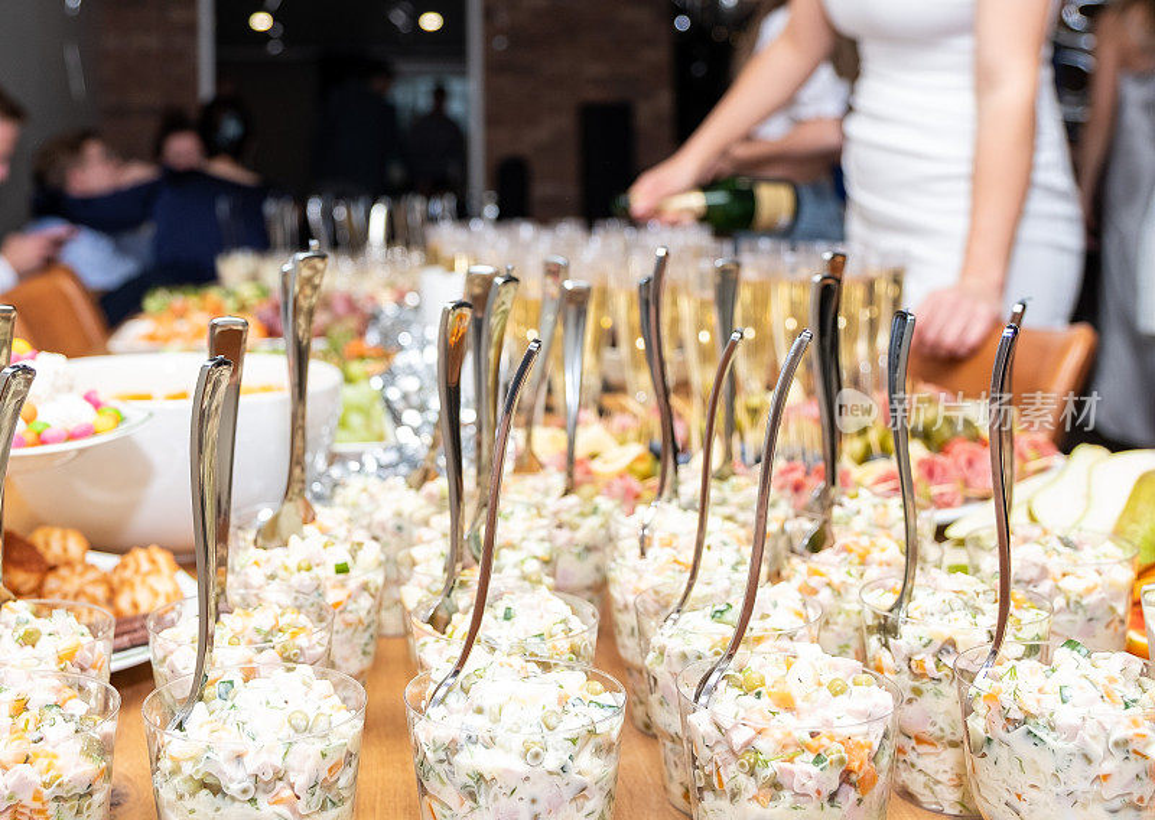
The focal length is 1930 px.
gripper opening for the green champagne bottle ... 0.09 m
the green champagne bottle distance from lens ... 2.95 m
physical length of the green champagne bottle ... 0.28 m
